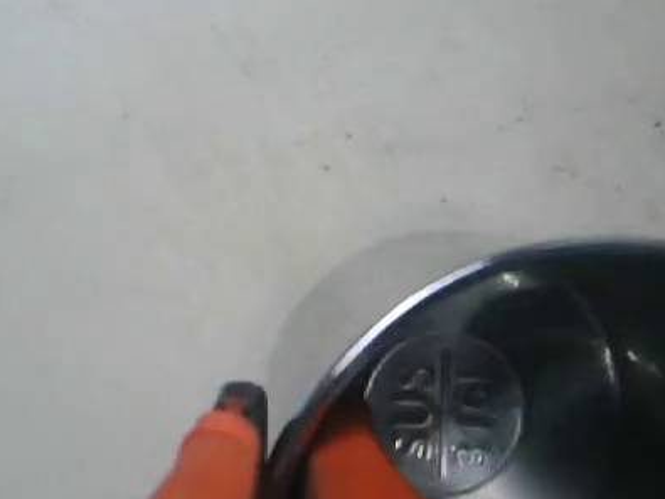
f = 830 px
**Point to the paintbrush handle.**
No paintbrush handle in this image

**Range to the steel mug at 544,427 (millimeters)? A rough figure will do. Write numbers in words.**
One hundred fifty-two millimetres

